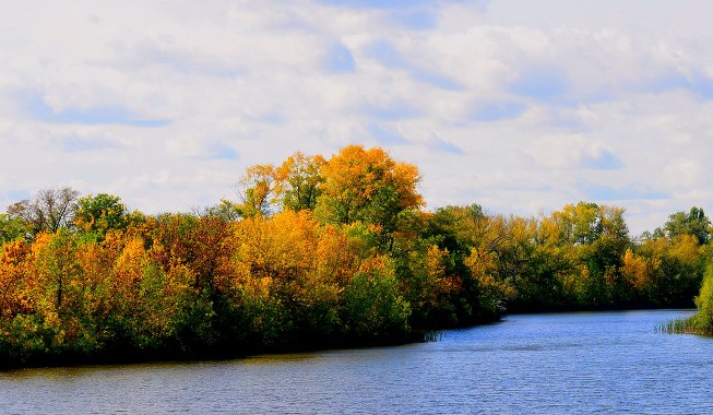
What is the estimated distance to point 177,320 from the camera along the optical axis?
70669mm

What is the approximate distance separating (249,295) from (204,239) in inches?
209

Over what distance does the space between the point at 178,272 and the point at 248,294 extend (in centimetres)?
631

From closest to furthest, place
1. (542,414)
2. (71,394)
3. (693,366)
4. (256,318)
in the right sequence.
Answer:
1. (542,414)
2. (71,394)
3. (693,366)
4. (256,318)

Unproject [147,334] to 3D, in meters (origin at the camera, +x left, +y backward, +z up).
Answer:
(13.29, -69.80, -8.19)

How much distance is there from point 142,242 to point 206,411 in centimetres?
3098

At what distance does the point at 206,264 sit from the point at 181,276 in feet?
16.4

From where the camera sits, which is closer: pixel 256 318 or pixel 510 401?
pixel 510 401

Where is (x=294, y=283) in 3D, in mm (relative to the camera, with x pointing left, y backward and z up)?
(4597, -80378, -5689)

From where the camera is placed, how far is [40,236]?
227ft

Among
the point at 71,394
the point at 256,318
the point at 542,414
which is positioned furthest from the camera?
the point at 256,318

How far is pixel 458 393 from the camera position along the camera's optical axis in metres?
48.8

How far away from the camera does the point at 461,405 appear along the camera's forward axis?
145 ft

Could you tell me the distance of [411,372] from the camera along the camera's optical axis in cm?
6052

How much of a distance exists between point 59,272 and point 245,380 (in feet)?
55.4

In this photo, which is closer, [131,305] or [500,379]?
[500,379]

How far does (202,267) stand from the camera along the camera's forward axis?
250 ft

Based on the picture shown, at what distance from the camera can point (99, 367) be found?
217ft

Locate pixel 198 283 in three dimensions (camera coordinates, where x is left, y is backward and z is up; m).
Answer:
(10.92, -75.46, -5.31)

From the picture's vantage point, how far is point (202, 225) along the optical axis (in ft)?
260

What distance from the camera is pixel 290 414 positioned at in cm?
4219

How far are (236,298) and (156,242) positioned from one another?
6910mm

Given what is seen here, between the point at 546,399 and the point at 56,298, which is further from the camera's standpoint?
the point at 56,298
